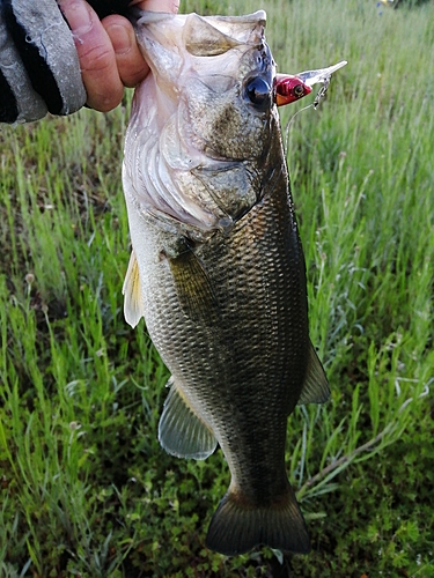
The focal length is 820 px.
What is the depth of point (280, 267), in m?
0.540
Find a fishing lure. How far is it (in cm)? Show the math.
Position in the image: (303, 84)
Opposite edges: (274, 95), (346, 63)
Apparent span = sqrt((346 - 274)^2 + (95 - 63)^2) = 79 px
True span ≈ 5.1 cm
Depth = focal length * true span / apparent span = 820 * 5.1 / 79 = 52.9 cm
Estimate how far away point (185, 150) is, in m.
0.518
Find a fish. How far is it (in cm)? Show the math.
Position in the image: (220, 265)
Opposite edges: (188, 15), (252, 547)
Apparent span = sqrt((252 - 188)^2 + (547 - 15)^2) = 536 px
True span ≈ 34.8 cm
Depth = focal length * true span / apparent span = 820 * 34.8 / 536 = 53.2 cm
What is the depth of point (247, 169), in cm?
52.4
